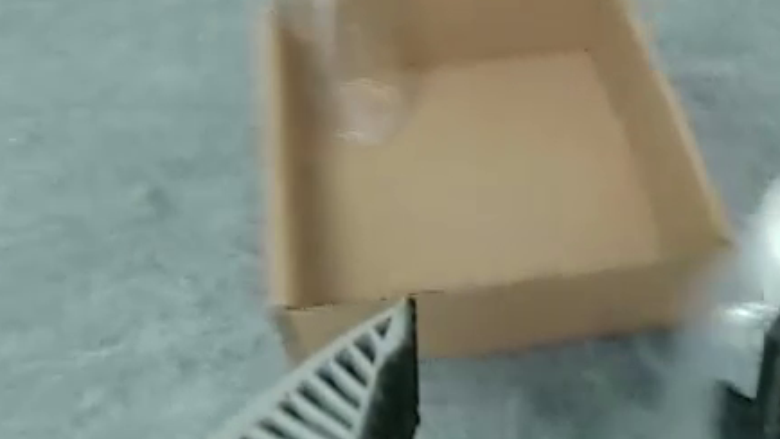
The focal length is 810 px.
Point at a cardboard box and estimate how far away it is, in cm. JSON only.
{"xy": [538, 204], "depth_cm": 31.7}
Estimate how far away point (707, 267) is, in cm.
26.4
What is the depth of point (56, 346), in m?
0.28
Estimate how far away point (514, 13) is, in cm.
34.6
